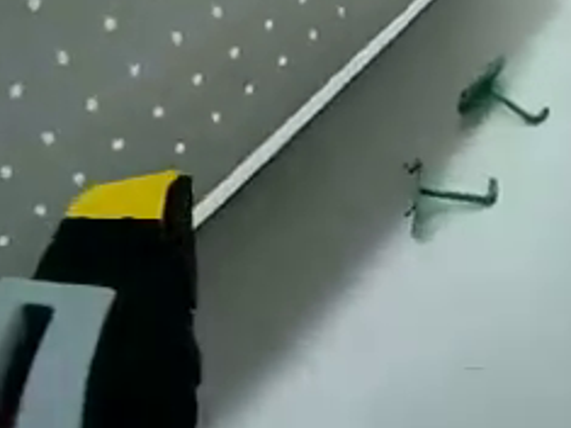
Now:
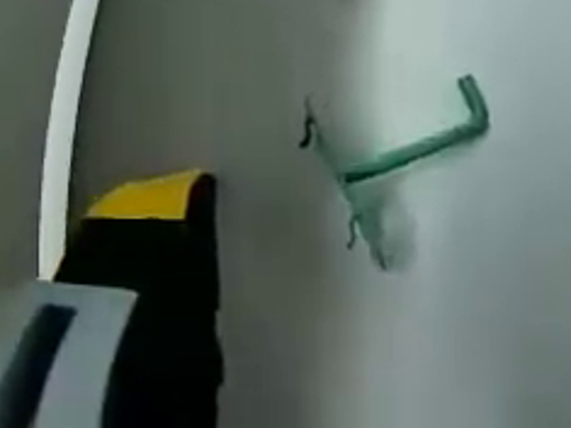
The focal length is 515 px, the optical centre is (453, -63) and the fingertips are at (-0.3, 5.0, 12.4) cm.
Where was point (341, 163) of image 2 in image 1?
[422, 184]
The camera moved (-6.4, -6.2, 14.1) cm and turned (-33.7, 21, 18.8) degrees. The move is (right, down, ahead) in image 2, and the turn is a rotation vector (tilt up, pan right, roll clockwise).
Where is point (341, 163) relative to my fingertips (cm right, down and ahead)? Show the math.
In image 1: (422, 184)
Lens distortion: too large to triangulate
Depth by eye ≈ 11.9 cm
Right of the camera ≈ -2.8 cm
Down from the camera ≈ 5.7 cm
From the fingertips = (right, down, depth) - fingertips = (-2.8, 5.7, 11.9) - (-0.3, 5.0, 12.4) = (-2.5, 0.7, -0.5) cm
Would the fingertips close on that exact spot? maybe
